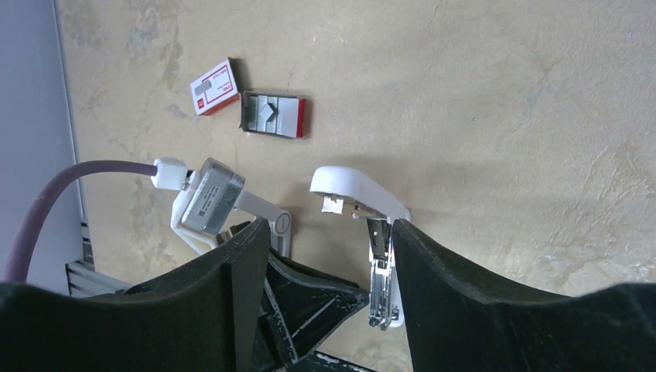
From this vantage point, how far off is pixel (239,116), in mm? Just the number.
Answer: 328
What is the direct line distance between pixel (239,116) and pixel (117,111), in mm? Just the number.
Answer: 276
Please compare pixel (539,232) and pixel (117,111) and say which is nearer to the camera.
Answer: pixel (539,232)
Distance from camera to pixel (392,280): does it exceed 500 mm?
Answer: No
How far from the camera would you say pixel (58,270) is, in mm? Just the number.
Answer: 636
Checking: how far is pixel (541,149) from my camera right now, in mm? Just the number.
Answer: 219
